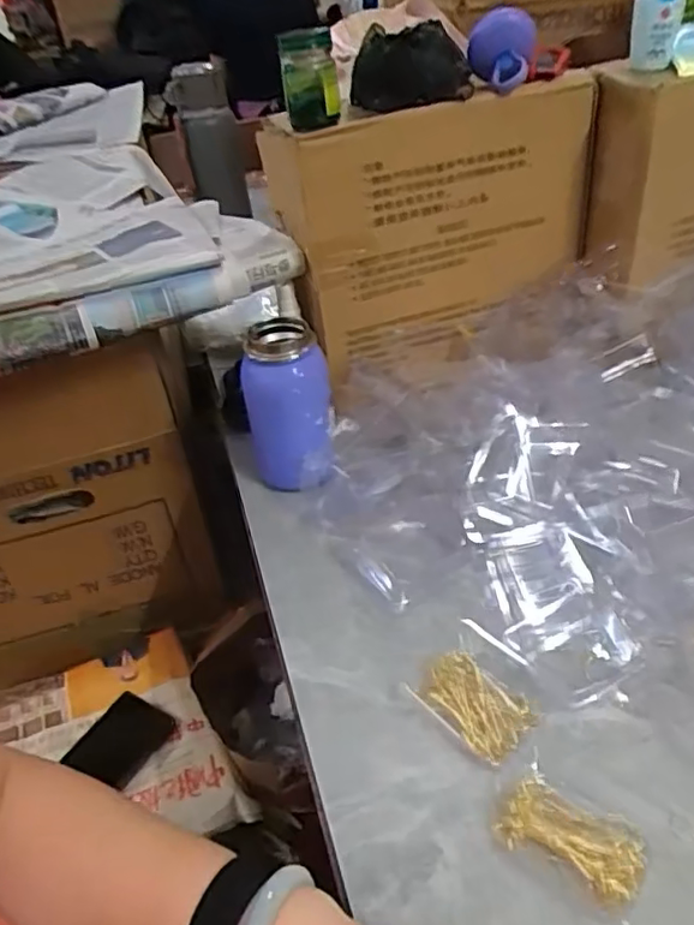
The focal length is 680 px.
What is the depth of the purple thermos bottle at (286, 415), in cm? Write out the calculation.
Endpoints: (273, 318), (297, 492)
Actual size ≈ 15.1 cm
Apparent size = √((297 - 273)² + (492 - 318)²) = 176 px
Depth = focal length · actual size / apparent size = 680 · 15.1 / 176 = 58.3 cm
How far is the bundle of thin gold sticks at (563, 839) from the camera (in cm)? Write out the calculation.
Endpoints: (501, 798), (642, 881)
Actual size ≈ 8.6 cm
Apparent size = √((642 - 501)² + (881 - 798)²) = 164 px
Depth = focal length · actual size / apparent size = 680 · 8.6 / 164 = 35.7 cm
